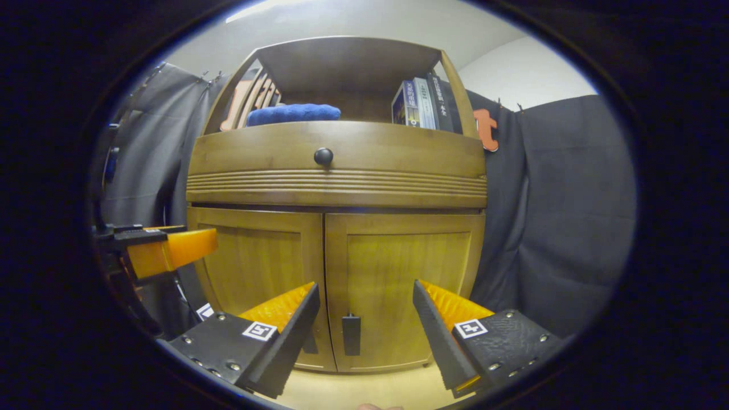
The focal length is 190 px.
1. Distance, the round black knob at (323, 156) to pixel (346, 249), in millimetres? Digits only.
149
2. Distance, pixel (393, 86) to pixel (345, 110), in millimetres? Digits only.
224
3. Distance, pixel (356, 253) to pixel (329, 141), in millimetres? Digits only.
186
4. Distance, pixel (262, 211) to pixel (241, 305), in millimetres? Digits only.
223
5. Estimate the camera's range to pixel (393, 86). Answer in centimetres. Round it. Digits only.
55
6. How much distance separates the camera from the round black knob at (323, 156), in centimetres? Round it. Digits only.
22
